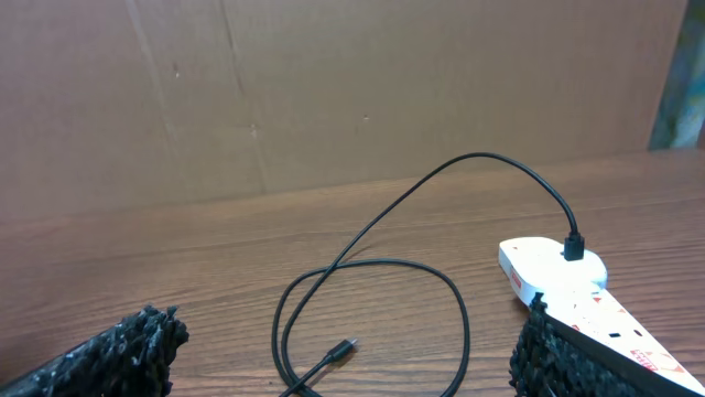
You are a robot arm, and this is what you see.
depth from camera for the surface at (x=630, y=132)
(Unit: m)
0.599 m
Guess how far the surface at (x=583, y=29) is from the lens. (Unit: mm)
534 mm
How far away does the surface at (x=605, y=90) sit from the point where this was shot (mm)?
572 mm
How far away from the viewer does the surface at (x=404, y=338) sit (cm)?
31.8 cm
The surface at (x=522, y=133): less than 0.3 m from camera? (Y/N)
N
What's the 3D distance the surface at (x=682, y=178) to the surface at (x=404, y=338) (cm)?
49.5 cm
